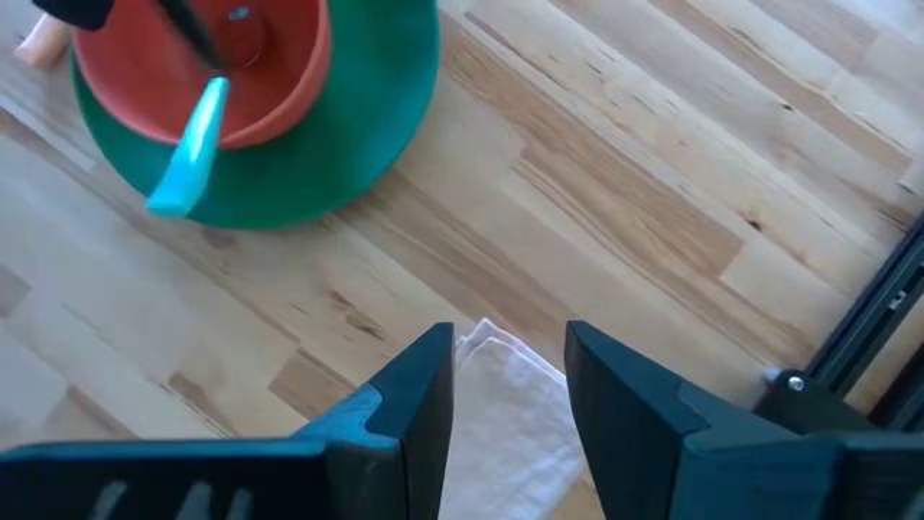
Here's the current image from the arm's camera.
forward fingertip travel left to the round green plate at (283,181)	9.8 in
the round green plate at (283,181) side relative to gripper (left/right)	left
